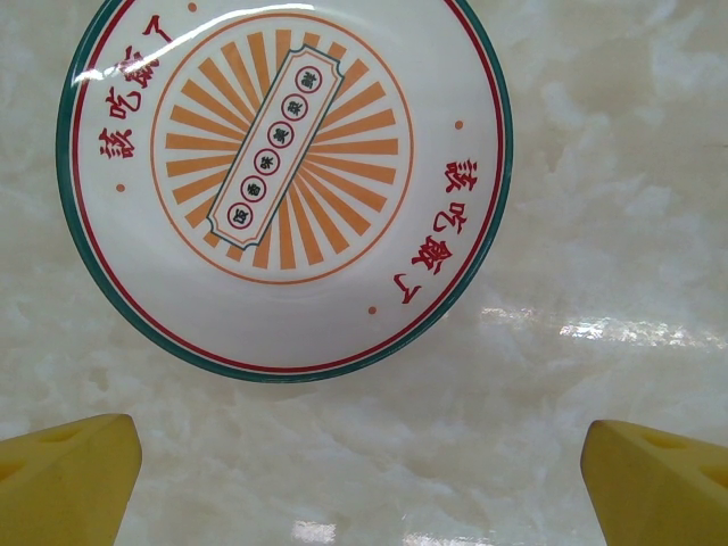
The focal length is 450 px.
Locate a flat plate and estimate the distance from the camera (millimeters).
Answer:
(284, 181), 213 millimeters

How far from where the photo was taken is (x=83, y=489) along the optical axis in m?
0.078

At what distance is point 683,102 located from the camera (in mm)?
202

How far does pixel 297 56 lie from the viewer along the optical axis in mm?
208

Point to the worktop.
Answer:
[619, 217]

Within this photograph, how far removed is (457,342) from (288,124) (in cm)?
13.2

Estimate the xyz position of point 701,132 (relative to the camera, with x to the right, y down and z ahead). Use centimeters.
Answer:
(15.8, -6.6, 20.2)

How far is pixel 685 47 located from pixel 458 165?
4.54 inches

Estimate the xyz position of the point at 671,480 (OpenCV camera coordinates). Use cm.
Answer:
(4.9, 3.2, 6.9)

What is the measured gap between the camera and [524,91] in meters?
0.208

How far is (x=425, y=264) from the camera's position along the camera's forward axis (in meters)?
0.208

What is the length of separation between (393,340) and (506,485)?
95mm

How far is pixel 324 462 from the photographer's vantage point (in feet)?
0.746

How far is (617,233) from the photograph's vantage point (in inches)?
8.20

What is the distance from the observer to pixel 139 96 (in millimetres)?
205

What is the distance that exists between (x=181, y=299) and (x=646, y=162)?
22.7 cm
